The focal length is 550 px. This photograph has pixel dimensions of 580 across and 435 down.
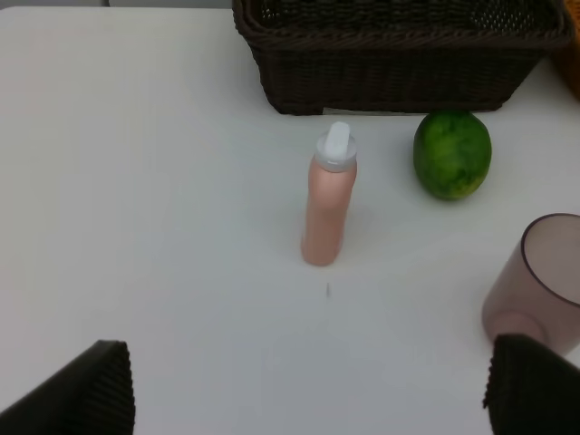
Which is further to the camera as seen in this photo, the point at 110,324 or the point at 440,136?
the point at 440,136

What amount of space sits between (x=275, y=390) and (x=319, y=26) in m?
0.406

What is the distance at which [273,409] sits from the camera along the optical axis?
0.367 m

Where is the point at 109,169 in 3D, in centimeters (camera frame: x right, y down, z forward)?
(-16.1, -4.5, 47.8)

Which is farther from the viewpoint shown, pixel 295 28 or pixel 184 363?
pixel 295 28

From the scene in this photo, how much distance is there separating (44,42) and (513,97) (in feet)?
1.592

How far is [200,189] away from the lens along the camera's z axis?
471 mm

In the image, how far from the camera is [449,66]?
0.486 meters

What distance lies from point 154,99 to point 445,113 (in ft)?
0.893

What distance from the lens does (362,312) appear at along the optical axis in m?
0.413

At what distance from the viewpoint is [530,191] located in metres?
0.495

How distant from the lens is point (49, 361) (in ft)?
1.234

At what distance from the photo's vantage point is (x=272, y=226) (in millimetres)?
455

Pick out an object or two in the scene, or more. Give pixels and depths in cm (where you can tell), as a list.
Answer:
- green fruit (452,154): 44.2 cm
- cup (541,276)
- pink bottle (327,205): 37.1 cm

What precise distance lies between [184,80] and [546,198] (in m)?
0.360

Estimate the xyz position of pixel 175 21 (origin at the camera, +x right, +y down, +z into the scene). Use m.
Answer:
(-0.131, -0.219, 0.608)

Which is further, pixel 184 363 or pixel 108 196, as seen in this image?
pixel 108 196

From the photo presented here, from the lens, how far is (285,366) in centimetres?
38.4
